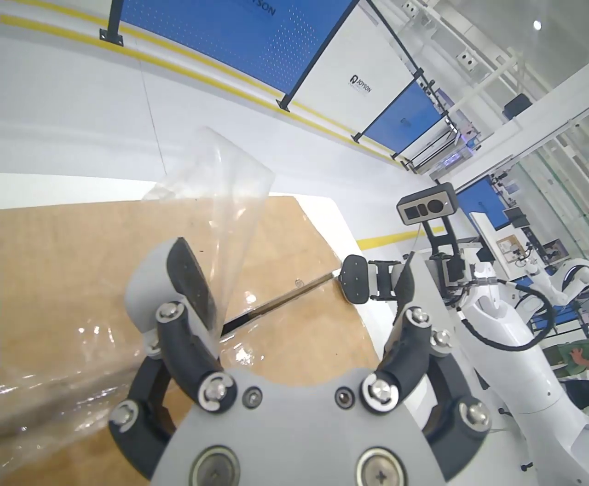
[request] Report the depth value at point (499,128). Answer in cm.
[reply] 437.9 centimeters
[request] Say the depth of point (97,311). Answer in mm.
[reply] 118 millimeters
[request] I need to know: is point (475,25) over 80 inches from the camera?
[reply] yes
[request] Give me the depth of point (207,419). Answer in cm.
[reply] 5.5 centimeters
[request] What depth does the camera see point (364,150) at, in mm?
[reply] 3443 millimeters
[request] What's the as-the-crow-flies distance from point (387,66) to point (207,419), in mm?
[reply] 3166 millimeters
